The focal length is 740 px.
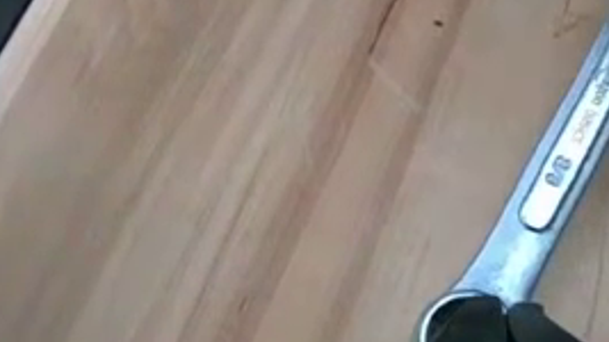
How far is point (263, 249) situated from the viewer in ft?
0.400

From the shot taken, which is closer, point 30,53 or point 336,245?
point 336,245

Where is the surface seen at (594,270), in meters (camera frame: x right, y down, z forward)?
(0.047, 0.016, 0.114)

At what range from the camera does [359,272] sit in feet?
0.389

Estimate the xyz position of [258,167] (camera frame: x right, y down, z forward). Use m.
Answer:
(-0.007, 0.000, 0.129)

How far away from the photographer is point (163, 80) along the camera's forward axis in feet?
0.455

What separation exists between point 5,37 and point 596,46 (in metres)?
0.108

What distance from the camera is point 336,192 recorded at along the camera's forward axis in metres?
0.125

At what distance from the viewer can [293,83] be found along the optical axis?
5.35 inches

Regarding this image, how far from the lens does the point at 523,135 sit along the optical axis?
126mm

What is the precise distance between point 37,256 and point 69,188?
0.012 meters

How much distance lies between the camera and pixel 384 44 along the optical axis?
138 millimetres

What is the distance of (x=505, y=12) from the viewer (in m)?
0.138

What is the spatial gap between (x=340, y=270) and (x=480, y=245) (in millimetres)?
23

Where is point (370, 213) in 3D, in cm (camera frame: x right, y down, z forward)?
(1.1, 0.7, 12.3)

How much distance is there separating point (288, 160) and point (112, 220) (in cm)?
3.0

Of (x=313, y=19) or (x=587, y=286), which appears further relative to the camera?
(x=313, y=19)

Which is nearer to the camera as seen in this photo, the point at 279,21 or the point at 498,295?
the point at 498,295

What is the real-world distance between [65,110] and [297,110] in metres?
0.041

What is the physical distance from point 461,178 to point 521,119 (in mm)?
16

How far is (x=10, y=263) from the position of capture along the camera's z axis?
126mm
